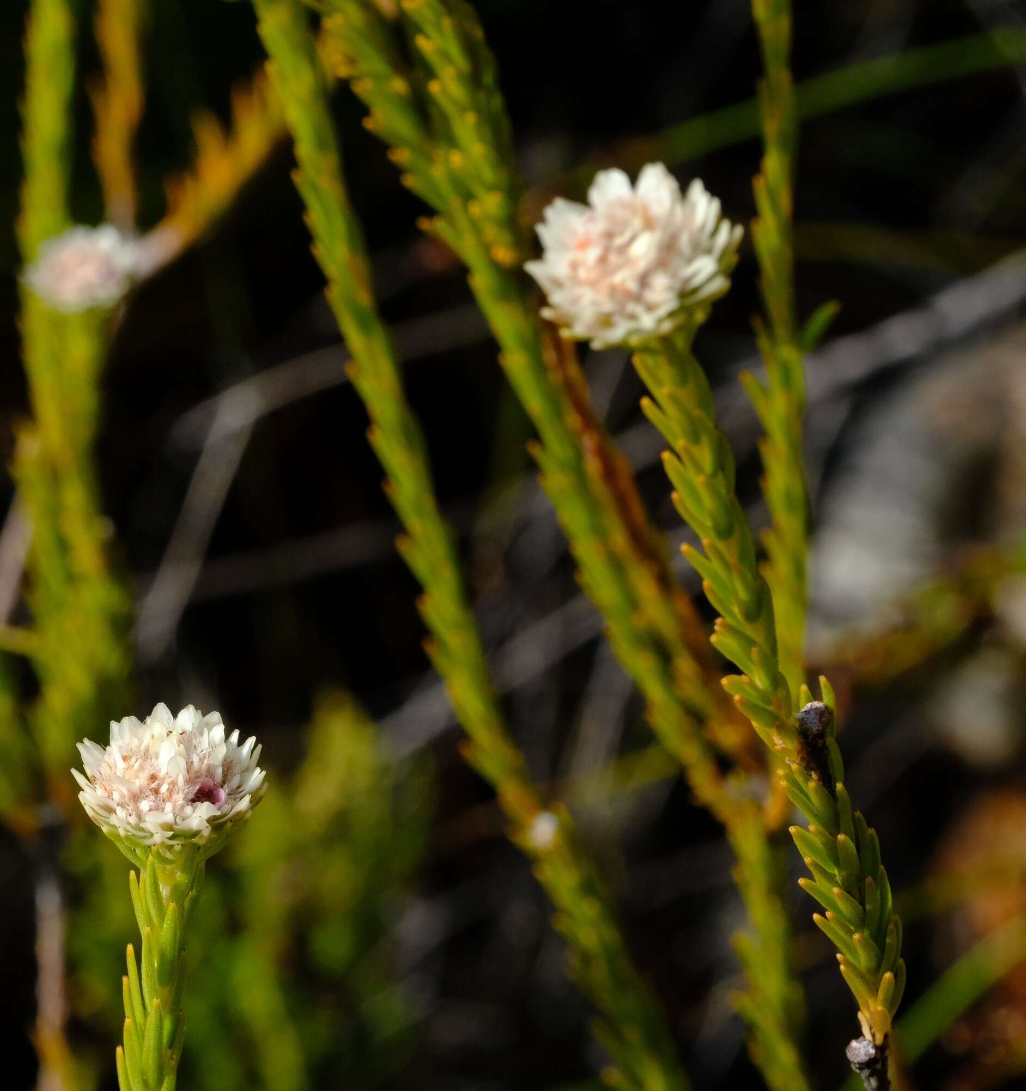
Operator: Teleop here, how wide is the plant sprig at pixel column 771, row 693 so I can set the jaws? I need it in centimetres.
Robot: 0.6cm
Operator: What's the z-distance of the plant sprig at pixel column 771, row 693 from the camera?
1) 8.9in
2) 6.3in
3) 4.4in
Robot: 3) 4.4in
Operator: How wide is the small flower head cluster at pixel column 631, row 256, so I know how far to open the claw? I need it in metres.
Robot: 0.015m
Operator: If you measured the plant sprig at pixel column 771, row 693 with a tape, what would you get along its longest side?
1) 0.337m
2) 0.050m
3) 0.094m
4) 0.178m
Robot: 2) 0.050m
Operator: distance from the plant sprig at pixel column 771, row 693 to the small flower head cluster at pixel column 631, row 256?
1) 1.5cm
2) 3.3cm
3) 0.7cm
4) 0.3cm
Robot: 2) 3.3cm
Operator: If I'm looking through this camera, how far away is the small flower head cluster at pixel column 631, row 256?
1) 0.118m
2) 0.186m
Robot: 1) 0.118m
